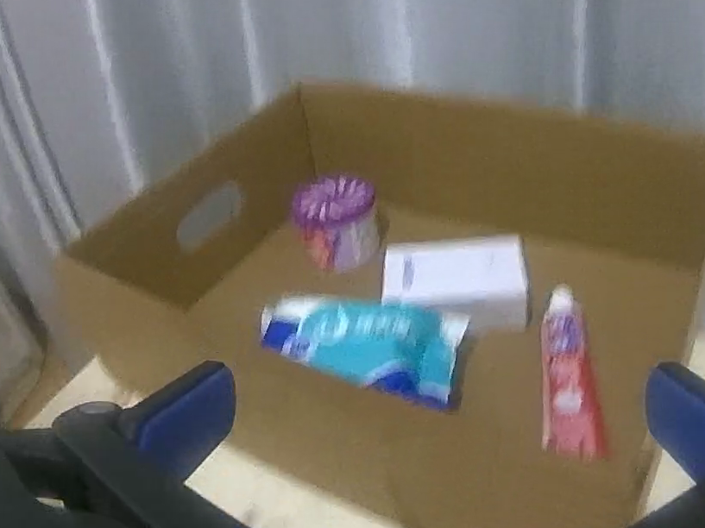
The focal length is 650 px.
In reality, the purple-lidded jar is 6.7 cm wide.
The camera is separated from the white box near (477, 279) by 46.6 cm.
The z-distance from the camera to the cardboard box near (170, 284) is 49.7 cm.
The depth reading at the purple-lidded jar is 53.2 cm.
